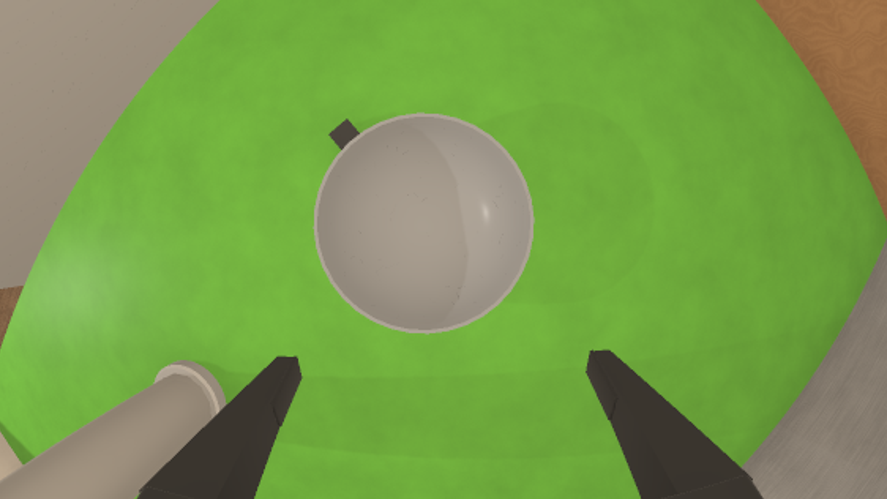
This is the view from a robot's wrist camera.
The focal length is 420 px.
The vertical component of the cube at <343, 133>'s offset from the gripper axis, in the wrist image, is 0.045 metres up.
The vertical component of the surface at <286, 82>'s offset from the gripper axis, in the wrist image, is 0.096 metres up.
The vertical component of the surface at <262, 40>'s offset from the gripper axis, in the wrist image, is 0.146 metres up.
